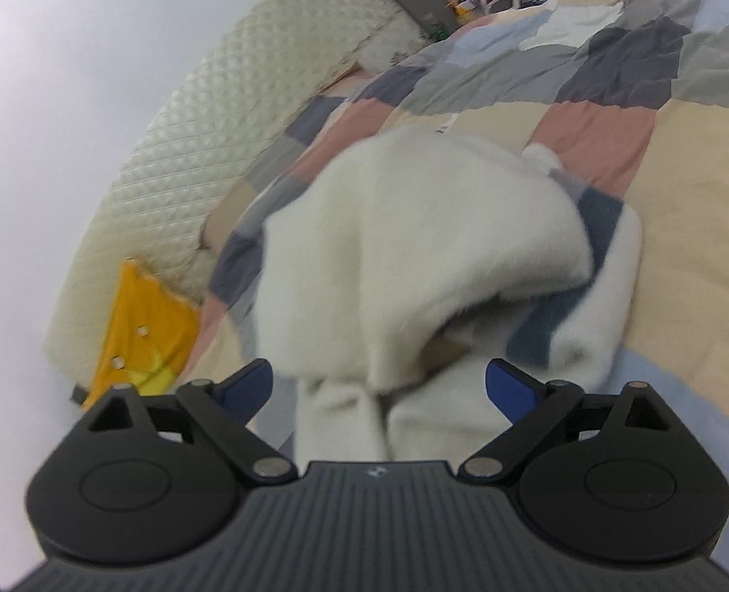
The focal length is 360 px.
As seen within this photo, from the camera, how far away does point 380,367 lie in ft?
0.805

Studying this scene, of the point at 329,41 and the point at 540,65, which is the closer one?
the point at 540,65

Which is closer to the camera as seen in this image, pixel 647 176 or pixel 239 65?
pixel 647 176

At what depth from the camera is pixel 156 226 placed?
970mm

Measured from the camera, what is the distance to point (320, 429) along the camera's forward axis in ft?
1.069

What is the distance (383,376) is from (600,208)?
0.641 ft

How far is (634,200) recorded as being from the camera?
21.5cm

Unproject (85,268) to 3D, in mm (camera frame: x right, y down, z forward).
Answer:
(-924, -77, 936)

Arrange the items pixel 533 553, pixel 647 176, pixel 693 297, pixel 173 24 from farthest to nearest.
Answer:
pixel 173 24 → pixel 647 176 → pixel 693 297 → pixel 533 553

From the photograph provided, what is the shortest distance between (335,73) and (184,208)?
2.000ft

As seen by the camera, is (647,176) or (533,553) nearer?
(533,553)

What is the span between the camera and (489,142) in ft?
0.784

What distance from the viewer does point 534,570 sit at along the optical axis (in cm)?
3.4

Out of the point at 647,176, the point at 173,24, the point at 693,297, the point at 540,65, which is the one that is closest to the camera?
the point at 693,297

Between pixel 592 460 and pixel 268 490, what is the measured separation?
0.058 m

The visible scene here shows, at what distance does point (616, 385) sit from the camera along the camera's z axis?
6.68 inches

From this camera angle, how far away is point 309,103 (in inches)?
37.20

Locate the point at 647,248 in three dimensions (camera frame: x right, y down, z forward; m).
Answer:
(0.194, -0.030, 0.192)

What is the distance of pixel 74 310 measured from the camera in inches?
37.91

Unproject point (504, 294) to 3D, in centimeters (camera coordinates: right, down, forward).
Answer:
(8.4, 0.0, 20.7)

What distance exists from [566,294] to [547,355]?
0.038 metres

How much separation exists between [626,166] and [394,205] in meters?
0.206

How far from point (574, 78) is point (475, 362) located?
37.7 centimetres
